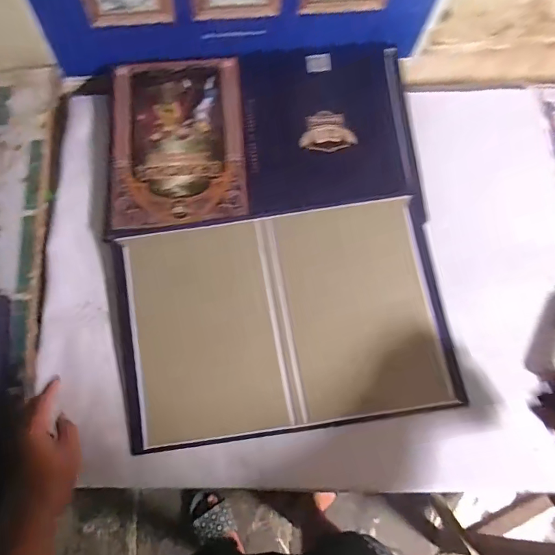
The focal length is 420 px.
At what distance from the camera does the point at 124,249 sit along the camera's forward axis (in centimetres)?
56.3

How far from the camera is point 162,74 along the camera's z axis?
2.199 ft

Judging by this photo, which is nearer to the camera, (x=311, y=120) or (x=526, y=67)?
(x=311, y=120)

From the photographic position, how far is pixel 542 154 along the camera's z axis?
72.0 cm

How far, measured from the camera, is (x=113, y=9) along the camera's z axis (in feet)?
1.906

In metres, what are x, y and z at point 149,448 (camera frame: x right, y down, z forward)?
(-0.164, 0.218, 0.497)

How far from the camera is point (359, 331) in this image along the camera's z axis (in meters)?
0.614

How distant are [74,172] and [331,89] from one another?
421 mm

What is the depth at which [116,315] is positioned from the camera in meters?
0.550

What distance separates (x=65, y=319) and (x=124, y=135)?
11.44 inches

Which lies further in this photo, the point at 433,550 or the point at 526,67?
the point at 433,550

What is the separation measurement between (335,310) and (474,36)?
1.617 feet

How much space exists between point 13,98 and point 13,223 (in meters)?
0.203

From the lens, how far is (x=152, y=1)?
587 mm

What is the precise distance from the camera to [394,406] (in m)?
0.579

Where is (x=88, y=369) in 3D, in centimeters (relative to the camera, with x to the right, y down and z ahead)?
(-25.9, 12.6, 52.8)

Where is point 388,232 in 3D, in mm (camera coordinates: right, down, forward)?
(146, -58, 617)

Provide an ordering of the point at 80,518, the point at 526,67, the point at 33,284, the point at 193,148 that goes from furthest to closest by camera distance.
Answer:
the point at 80,518, the point at 526,67, the point at 193,148, the point at 33,284

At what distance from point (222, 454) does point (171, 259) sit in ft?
0.921

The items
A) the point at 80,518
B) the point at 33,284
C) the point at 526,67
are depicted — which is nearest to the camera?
the point at 33,284

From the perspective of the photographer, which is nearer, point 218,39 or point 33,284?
point 33,284

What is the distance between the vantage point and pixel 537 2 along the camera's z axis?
705 mm

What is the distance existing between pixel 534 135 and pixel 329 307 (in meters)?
0.417
